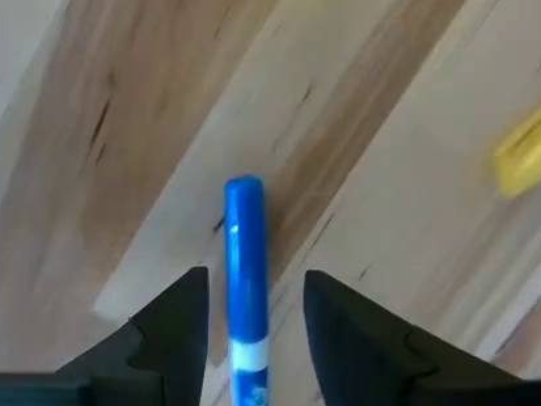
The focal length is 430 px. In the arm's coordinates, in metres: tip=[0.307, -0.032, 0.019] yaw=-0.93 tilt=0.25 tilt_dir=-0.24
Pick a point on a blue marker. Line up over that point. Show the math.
Blue marker: at (244, 187)
Where the gripper would land: (258, 284)
Gap right in the picture ≈ -0.004 m
Gap up in the picture ≈ 0.026 m
Picture right, in the arm's axes = (cos(yaw), sin(yaw)) = (cos(-0.93), sin(-0.93)) = (0.598, -0.802)
Picture up, in the arm's axes = (-sin(yaw), cos(yaw)) = (0.802, 0.598)
Move = gap right × picture right + gap up × picture up = -0.004 × (0.598, -0.802) + 0.026 × (0.802, 0.598) = (0.018, 0.019) m
Goal = tip + move = (0.307, -0.032) + (0.018, 0.019) = (0.325, -0.013) m
Length of the move = √(0.018² + 0.019²) = 0.026 m
Lined up already (within 0.02 m)? 0.026 ≥ 0.02, so no
